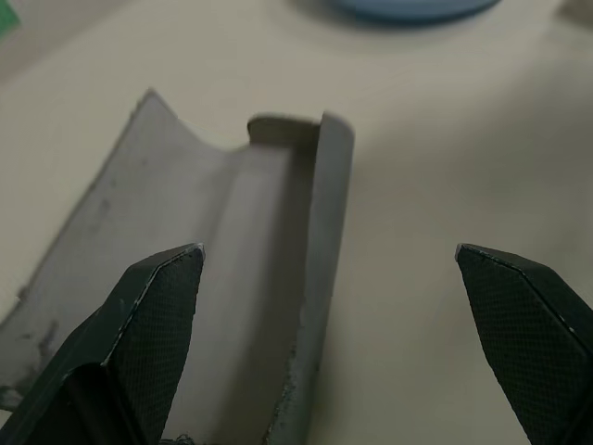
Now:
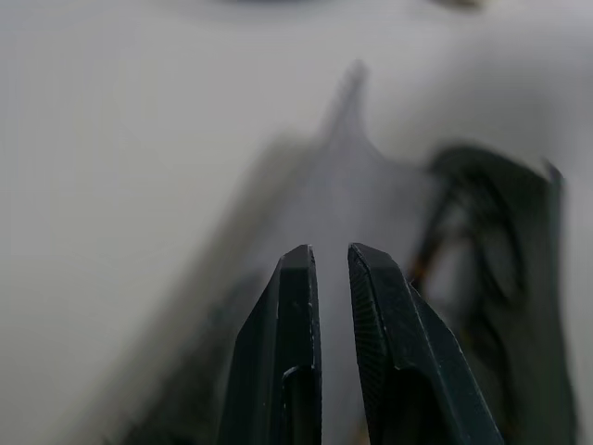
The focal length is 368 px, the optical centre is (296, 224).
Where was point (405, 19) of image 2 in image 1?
[535, 45]
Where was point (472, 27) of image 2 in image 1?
out of view
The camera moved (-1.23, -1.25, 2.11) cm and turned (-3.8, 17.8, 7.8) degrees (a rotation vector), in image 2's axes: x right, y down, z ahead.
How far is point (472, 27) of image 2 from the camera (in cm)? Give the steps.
Same point in image 1: out of view, so can't triangulate
Depth: about 24.3 cm
